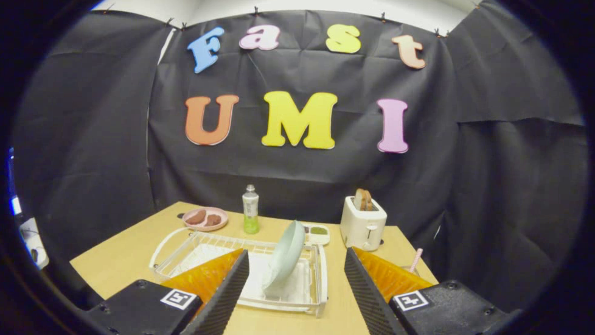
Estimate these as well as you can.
- Estimate how far from the lens the point at (202,183) is. Answer in mm. Number only.
= 989
- Between the point at (299,279) and the point at (302,107), how far is it? Answer in mm. Number only.
= 825
- Kindly provide the distance between the point at (207,294) and the point at (381,52). Answer in mm. Number only.
= 1208
